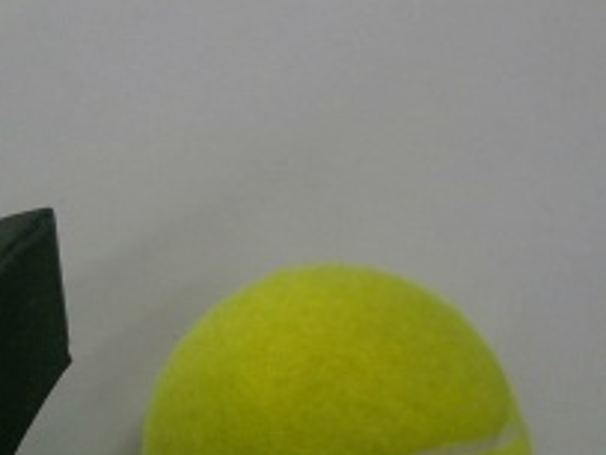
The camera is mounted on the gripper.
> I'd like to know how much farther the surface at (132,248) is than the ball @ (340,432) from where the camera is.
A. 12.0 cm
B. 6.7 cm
B
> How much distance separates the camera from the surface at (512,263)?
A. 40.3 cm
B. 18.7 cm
B
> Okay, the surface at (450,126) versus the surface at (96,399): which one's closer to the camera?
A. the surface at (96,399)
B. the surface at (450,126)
A
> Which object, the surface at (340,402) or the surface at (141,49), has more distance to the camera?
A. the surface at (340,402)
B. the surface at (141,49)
B
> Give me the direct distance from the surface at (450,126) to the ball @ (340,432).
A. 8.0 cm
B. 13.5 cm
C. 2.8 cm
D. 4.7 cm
B
